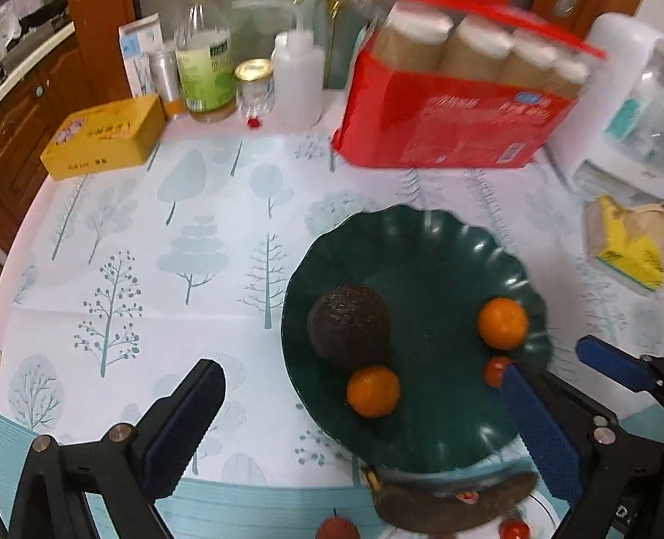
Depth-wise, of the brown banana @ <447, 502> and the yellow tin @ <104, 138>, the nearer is the brown banana.
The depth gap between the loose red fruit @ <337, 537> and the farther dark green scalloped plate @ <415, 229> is 14.0 centimetres.
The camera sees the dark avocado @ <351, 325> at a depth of 21.5 centimetres.
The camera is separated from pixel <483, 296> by 29.1 centimetres.
